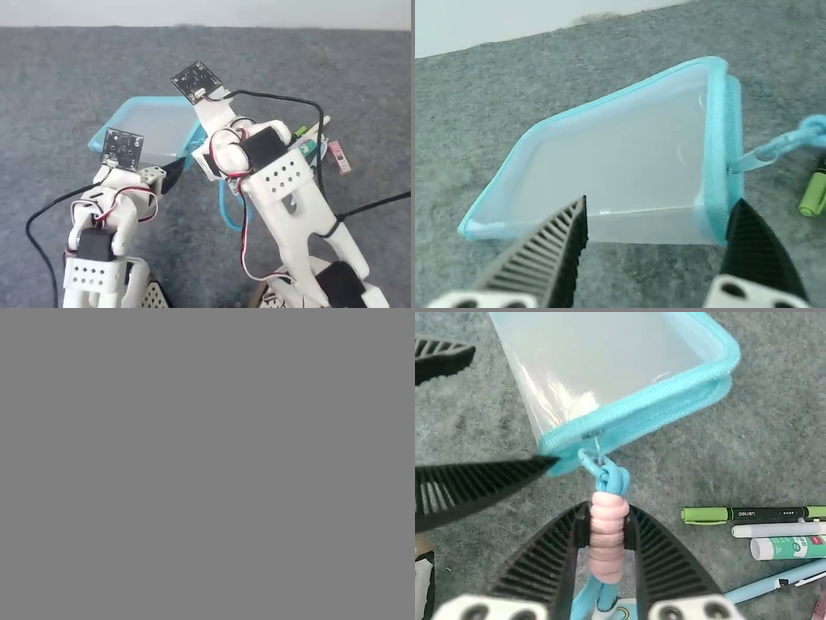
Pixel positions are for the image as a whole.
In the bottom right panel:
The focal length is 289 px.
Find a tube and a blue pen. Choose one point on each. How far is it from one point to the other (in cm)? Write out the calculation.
Tube: pixel (788, 548), depth ≈ 26.0 cm
Blue pen: pixel (775, 582), depth ≈ 26.6 cm
Offset across the image ≈ 3.3 cm
Depth offset = 26.6 - 26.0 = 0.6 cm
Total distance = √(offset across the image² + depth offset²) = √(3.3² + 0.6²) = 3.4 cm
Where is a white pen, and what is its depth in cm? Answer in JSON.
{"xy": [777, 530], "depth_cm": 26.7}
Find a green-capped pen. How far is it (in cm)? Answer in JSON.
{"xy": [748, 515], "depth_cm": 26.5}
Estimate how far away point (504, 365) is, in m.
0.27
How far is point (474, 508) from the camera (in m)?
0.13
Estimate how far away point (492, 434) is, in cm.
26.6
